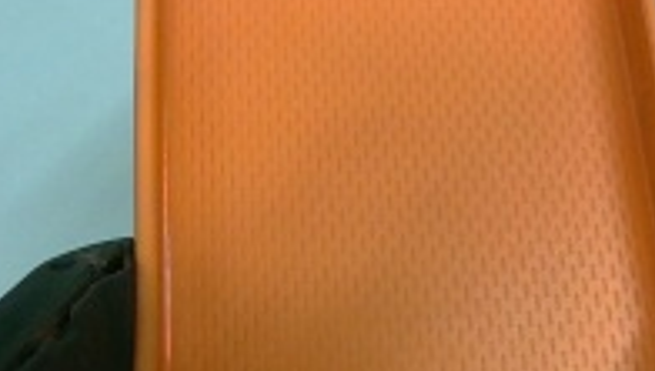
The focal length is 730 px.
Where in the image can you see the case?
(416, 195)

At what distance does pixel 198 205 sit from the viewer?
97mm

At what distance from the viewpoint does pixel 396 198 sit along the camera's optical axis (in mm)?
98

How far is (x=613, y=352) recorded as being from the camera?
0.089 metres

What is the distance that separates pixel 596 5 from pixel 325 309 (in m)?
0.058

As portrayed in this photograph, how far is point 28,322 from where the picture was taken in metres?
0.072

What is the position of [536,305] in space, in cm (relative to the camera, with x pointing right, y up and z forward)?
(2.7, -1.6, 9.2)

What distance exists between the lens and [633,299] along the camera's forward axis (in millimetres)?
90

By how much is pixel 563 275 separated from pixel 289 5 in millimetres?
54

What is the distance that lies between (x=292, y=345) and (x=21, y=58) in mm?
221

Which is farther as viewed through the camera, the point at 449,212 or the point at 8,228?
the point at 8,228

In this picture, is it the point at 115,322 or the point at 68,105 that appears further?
the point at 68,105

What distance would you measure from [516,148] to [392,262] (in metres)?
0.023

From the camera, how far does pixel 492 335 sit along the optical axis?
0.298 ft

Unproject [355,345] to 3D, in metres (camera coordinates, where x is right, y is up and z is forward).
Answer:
(0.004, -0.021, 0.091)

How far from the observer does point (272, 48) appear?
10.5 cm

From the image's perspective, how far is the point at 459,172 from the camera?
0.099 meters

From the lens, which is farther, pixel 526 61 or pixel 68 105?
pixel 68 105
